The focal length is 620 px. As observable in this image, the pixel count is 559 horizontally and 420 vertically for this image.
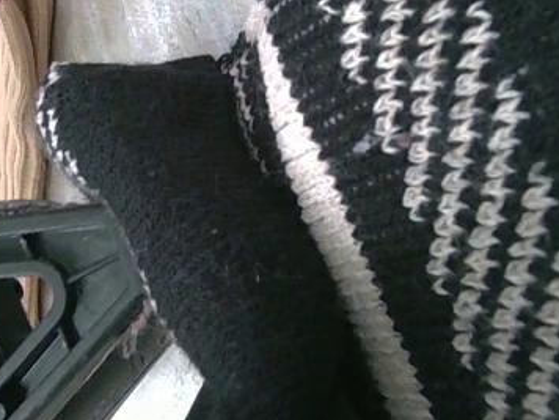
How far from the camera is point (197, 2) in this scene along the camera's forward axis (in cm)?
11.9

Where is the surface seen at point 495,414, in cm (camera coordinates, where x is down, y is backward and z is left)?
(2.3, -7.2, -2.4)

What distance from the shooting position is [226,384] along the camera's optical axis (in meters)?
0.070

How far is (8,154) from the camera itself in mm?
237

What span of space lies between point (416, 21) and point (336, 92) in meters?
0.014

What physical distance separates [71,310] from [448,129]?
0.200ft

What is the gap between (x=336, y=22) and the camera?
0.244 feet

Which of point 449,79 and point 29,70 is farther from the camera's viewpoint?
point 29,70

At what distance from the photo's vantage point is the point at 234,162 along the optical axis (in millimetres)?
89

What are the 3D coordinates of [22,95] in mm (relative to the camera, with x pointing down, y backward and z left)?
(-38, -199, 86)

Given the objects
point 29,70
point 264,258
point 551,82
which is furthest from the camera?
point 29,70

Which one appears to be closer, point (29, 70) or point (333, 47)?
point (333, 47)

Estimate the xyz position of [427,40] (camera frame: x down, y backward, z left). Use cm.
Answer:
(-1.8, -6.6, -1.6)

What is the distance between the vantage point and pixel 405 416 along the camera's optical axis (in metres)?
0.080

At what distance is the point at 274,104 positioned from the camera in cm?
8.6

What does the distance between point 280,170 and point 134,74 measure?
0.027 metres

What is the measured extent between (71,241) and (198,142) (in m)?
0.026

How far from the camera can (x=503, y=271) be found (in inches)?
2.50

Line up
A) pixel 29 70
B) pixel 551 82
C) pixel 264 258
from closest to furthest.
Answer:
pixel 551 82
pixel 264 258
pixel 29 70

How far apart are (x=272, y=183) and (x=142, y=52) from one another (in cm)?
7.2

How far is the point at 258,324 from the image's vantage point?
73 millimetres
